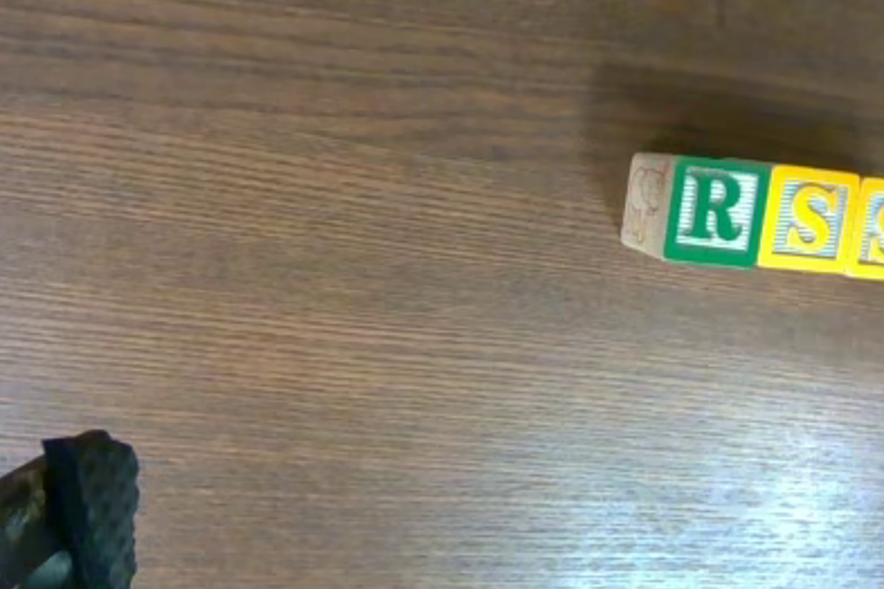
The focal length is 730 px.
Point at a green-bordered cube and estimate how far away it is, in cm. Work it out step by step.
Location: (696, 207)
Opposite edges: (627, 202), (761, 217)
Size in the image = √((761 − 627)² + (217 − 202)²) = 135 px
Actual size ≈ 3.9 cm
Depth = focal length × actual size / size in the image = 730 × 3.9 / 135 = 21.1 cm
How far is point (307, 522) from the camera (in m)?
0.23
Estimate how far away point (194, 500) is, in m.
0.22
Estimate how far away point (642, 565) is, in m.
0.25
